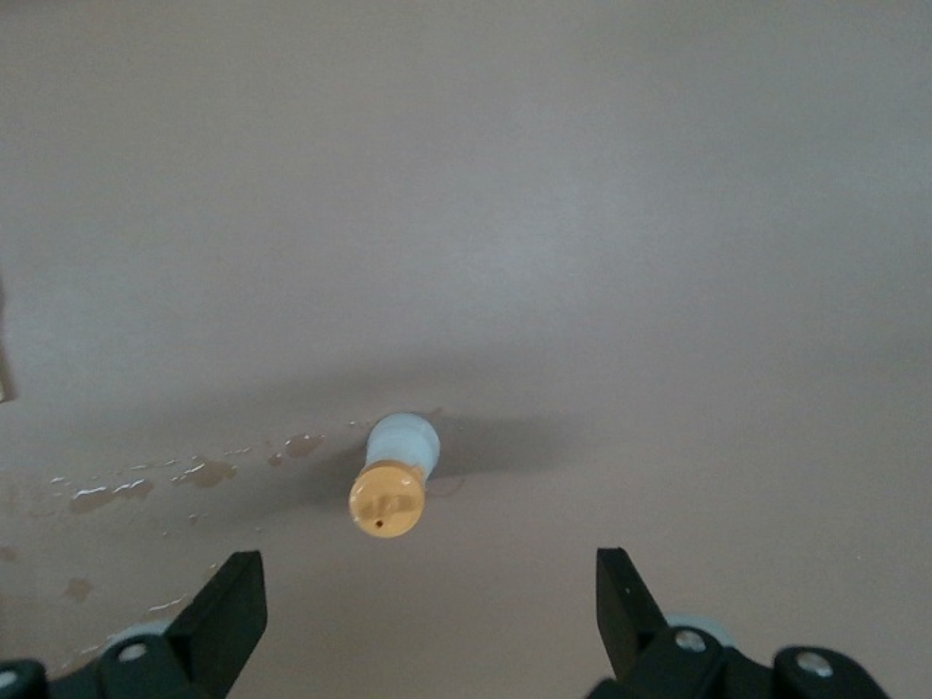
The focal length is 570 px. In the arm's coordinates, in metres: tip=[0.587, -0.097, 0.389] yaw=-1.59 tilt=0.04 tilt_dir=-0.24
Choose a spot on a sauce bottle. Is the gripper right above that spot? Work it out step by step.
Sauce bottle: at (391, 488)
Spot straight below the gripper: (451, 380)
Offset right in the picture ≈ -0.043 m
Offset up in the picture ≈ -0.059 m
Picture right, in the arm's axes = (cos(yaw), sin(yaw)) = (cos(-1.59), sin(-1.59)) = (-0.019, -1.000)
Picture up, in the arm's axes = (-sin(yaw), cos(yaw)) = (1.000, -0.019)
Move = offset right · picture right + offset up · picture up = -0.043 · (-0.019, -1.000) + (-0.059) · (1.000, -0.019) = (-0.058, 0.044) m
Target = tip + move = (0.587, -0.097) + (-0.058, 0.044) = (0.529, -0.053) m
Length of the move = √((-0.058)² + 0.044²) = 0.073 m
Lined up (within 0.02 m)? 0.073 ≥ 0.02, so no
